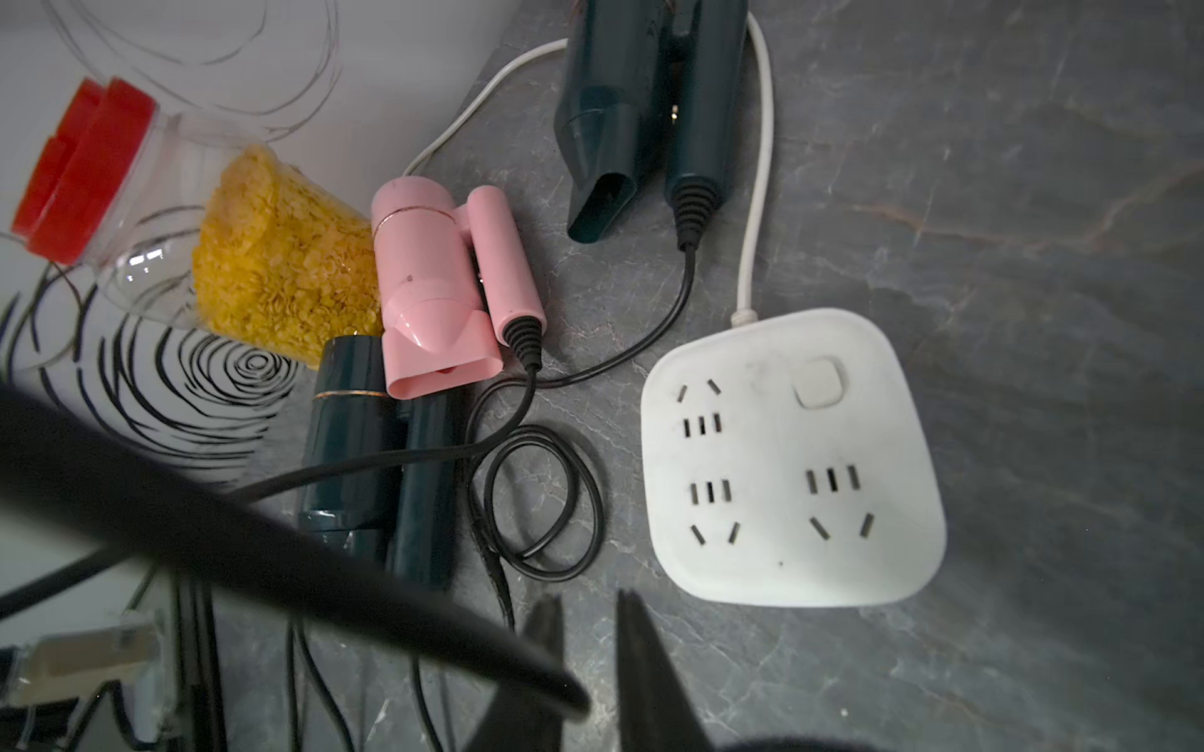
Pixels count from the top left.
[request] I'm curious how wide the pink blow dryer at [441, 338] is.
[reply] 99 millimetres
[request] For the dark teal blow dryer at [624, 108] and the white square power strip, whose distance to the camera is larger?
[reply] the dark teal blow dryer
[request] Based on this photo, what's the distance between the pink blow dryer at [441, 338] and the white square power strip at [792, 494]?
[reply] 206 millimetres
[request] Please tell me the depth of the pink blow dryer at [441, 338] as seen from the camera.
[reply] 259 millimetres
